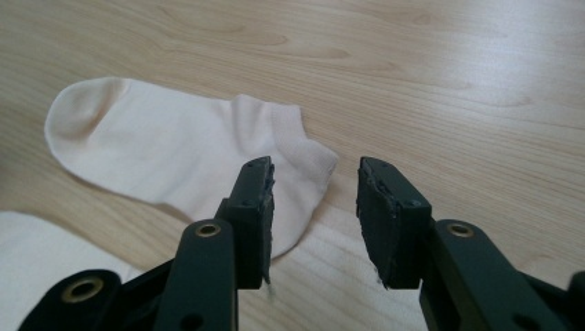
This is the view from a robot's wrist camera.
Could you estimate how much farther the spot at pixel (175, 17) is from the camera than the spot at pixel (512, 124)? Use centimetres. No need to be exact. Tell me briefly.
It's 9 cm deeper.

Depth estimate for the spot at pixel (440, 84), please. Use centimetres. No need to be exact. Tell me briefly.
Its depth is about 19 cm.

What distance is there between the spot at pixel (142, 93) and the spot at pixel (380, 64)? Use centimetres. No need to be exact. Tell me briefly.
That's roughly 17 cm.

